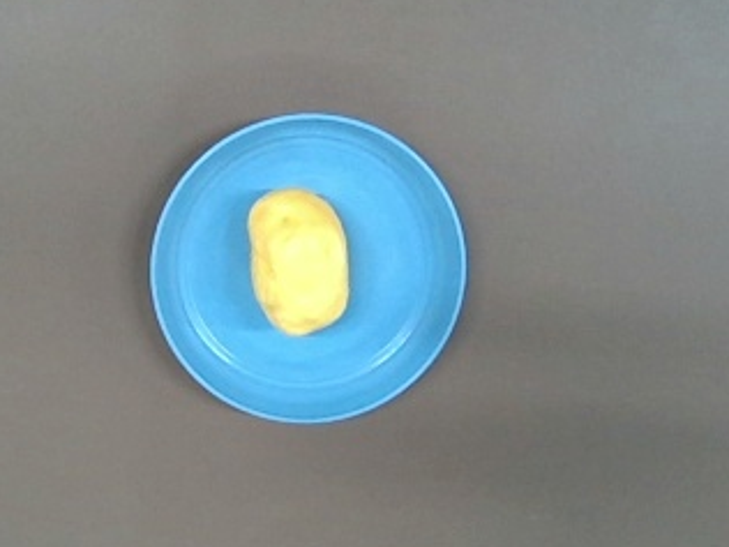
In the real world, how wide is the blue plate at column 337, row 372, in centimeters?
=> Close to 19.6 centimetres.
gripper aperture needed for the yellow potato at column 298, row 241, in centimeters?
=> Best guess: 5.7 centimetres.
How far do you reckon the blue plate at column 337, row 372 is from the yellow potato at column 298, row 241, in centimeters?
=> I'd say 10.6 centimetres.
